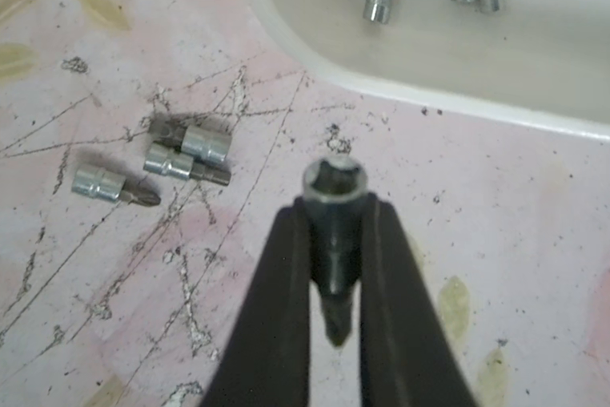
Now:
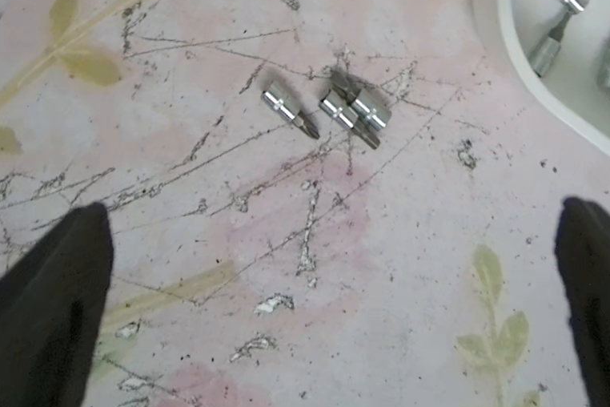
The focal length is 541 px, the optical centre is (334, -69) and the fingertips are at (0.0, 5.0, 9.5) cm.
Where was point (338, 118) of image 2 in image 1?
[170, 173]
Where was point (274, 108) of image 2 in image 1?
[92, 196]
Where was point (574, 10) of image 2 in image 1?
out of view
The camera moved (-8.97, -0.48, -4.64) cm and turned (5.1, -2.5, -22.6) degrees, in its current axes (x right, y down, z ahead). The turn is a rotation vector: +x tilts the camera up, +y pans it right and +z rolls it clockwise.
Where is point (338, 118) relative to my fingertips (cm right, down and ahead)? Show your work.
Same point in image 1: (170, 173)
Lens distortion: small
With the camera's turn undone = (170, 173) rotated by (-5.1, 2.5, 22.6) degrees = (98, 147)
Parallax in x = 98 - 338 = -240 px
Pixels from centre = 98 - 334 = -236 px
Depth = (focal length · move right - pixels from centre · move ahead) / parallax = (541 · (-8.97) - (-236) · (-4.64)) / (-240) = (-4852.77 - 1095.04) / (-240) = -5947.81 / (-240) = 24.8 cm
Right of the camera ≈ 0.2 cm
Down from the camera ≈ 8.0 cm
From the fingertips = (right, down, depth) - fingertips = (0.2, 8.0, 24.8) - (0.0, 5.0, 9.5) = (0.2, 3.0, 15.3) cm
Is that point where the fingertips would close? no
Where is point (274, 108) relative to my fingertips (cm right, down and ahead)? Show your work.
Same point in image 1: (92, 196)
Lens distortion: small
With the camera's turn undone = (92, 196) rotated by (-5.1, 2.5, 22.6) degrees = (17, 137)
Parallax in x = 17 - 274 = -257 px
Pixels from centre = 17 - 334 = -317 px
Depth = (focal length · move right - pixels from centre · move ahead) / parallax = (541 · (-8.97) - (-317) · (-4.64)) / (-257) = (-4852.77 - 1470.88) / (-257) = -6323.65 / (-257) = 24.6 cm
Right of the camera ≈ -2.7 cm
Down from the camera ≈ 7.5 cm
From the fingertips = (right, down, depth) - fingertips = (-2.7, 7.5, 24.6) - (0.0, 5.0, 9.5) = (-2.7, 2.5, 15.1) cm
Is that point where the fingertips would close? no
